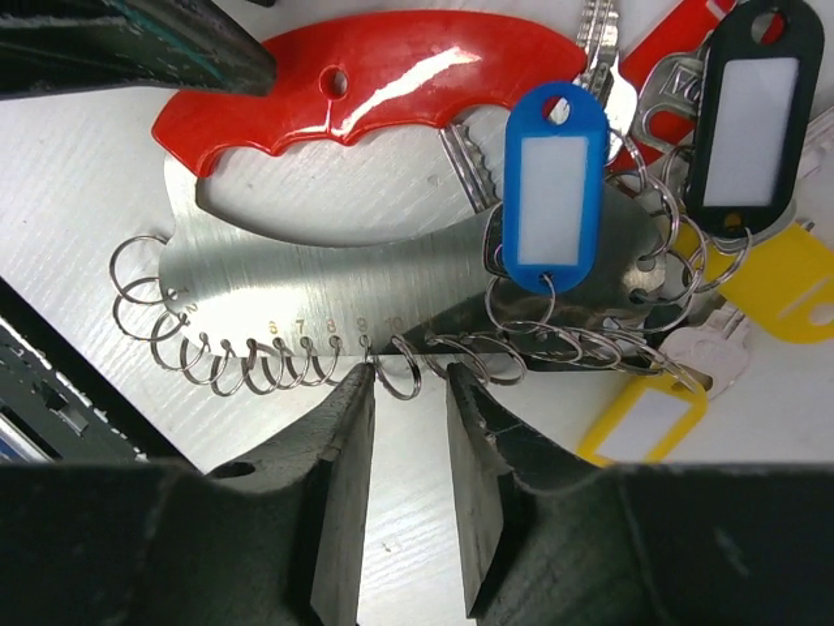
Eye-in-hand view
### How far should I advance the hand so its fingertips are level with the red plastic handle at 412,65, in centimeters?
For the fingertips to be even with the red plastic handle at 412,65, the arm must advance 4.0cm.

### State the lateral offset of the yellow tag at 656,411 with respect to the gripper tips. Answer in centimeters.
Centering the tool tip on the yellow tag at 656,411 calls for a sideways translation of 7.0cm to the right.

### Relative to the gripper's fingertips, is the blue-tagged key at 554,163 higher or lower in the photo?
The blue-tagged key at 554,163 is higher in the photo.

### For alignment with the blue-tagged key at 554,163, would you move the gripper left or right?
The lateral correction needed for the blue-tagged key at 554,163 is to the right.

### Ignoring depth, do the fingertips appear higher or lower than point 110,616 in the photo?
The fingertips are higher in the photo.

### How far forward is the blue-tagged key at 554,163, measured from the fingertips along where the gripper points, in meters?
The gripper's remaining advance to be level with the blue-tagged key at 554,163 is 0.018m.

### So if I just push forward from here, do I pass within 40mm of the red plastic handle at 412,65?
no

